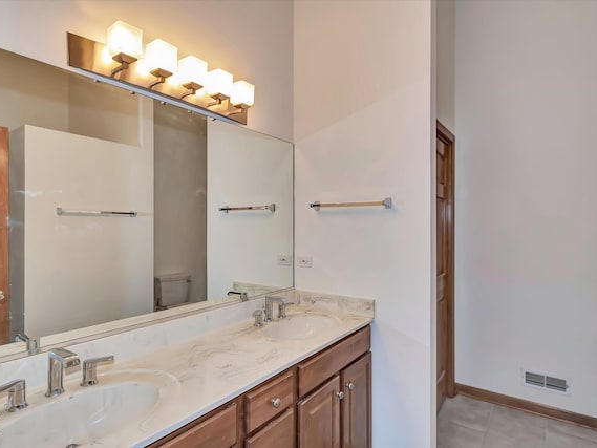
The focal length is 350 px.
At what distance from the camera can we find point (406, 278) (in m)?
1.88

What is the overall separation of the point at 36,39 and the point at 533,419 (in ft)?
11.4

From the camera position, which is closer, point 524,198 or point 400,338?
point 400,338

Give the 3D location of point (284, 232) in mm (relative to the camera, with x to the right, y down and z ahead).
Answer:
(-92, 55, 2289)

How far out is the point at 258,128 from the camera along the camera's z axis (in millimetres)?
2056

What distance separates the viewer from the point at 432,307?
184 centimetres

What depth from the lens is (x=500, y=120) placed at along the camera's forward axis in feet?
8.80

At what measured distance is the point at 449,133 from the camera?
2.68 meters

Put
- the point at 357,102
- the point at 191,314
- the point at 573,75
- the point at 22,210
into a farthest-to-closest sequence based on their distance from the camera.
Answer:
the point at 573,75
the point at 357,102
the point at 191,314
the point at 22,210

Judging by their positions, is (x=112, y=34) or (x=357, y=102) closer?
(x=112, y=34)

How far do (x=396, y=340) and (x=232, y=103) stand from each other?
154cm

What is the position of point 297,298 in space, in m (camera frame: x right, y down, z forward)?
(-0.01, 0.48, 2.26)

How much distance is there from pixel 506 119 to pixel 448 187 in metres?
0.63

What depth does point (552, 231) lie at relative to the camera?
2.50 meters

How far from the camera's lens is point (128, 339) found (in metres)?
1.35

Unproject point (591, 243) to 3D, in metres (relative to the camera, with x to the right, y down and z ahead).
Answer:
(1.94, 0.13, 2.37)

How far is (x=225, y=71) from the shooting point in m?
1.75

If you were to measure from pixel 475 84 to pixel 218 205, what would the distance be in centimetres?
224

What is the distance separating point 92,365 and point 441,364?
247 cm

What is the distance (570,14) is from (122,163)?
3010 mm

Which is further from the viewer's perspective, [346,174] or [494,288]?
[494,288]

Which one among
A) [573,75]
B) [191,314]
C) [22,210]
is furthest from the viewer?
[573,75]

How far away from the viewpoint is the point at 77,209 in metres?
1.33
